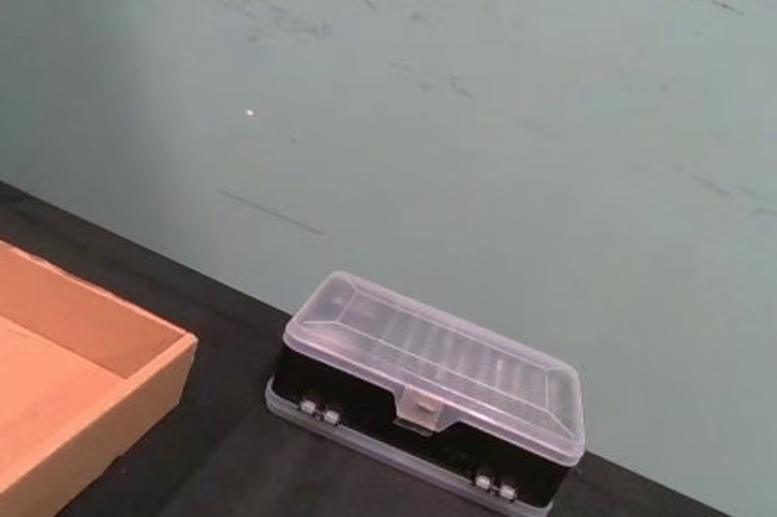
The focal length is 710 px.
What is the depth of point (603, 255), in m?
0.63
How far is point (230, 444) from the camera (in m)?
0.33
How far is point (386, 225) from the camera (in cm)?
69.2
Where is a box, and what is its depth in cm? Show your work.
Pixel: (453, 403)
Endpoints: (286, 332), (580, 457)
Apparent size = sqrt((580 - 286)^2 + (457 - 332)^2) = 319 px
True size ≈ 15.0 cm
Depth = focal length * true size / apparent size = 710 * 15.0 / 319 = 33.4 cm
